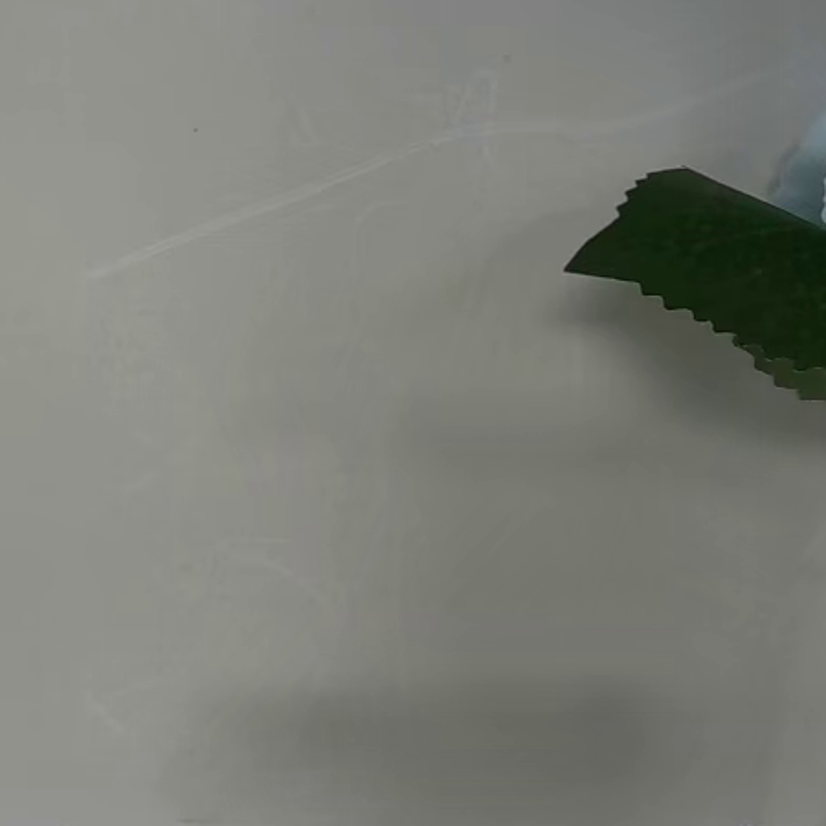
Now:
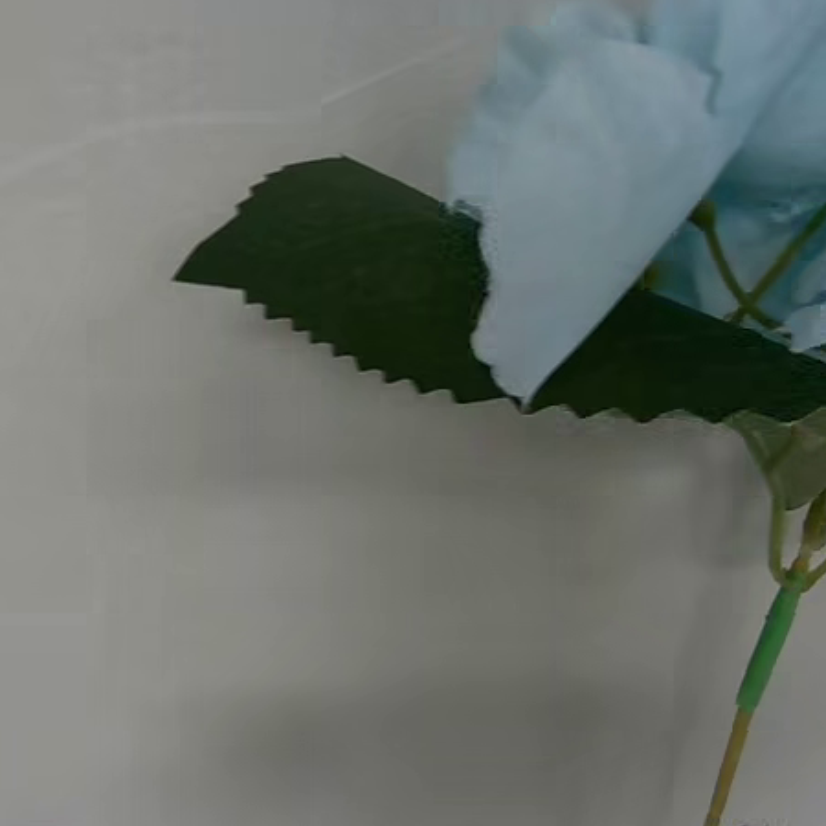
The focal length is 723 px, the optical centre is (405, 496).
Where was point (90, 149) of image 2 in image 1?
[448, 149]
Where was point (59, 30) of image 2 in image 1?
[442, 43]
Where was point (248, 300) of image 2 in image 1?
[643, 292]
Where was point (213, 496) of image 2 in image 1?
[493, 470]
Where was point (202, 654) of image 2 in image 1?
[454, 617]
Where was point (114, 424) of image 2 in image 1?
[420, 399]
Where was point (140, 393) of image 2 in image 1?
[448, 371]
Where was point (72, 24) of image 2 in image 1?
[454, 38]
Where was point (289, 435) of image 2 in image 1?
[570, 418]
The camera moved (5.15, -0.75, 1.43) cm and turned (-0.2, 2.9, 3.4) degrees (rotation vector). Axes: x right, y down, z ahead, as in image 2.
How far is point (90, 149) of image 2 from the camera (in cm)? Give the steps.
Same point in image 1: (448, 149)
Lens distortion: small
Without the rotation = (448, 149) rotated by (0.2, -2.9, -3.4) degrees = (391, 145)
Disparity in x = 391 − 90 = 301 px
Pixels from centre = 391 − 405 = -14 px
Depth = (focal length × move right − pixels from centre × move ahead) / disparity = (723 × 5.15 − (-14) × 1.43) / 301 = (3723.45 − (-20.02)) / 301 = 3743.47 / 301 = 12.4 cm
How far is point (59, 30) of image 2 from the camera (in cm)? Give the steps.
Same point in image 1: (442, 43)
Lens distortion: too large to triangulate
Depth ≈ 11.6 cm
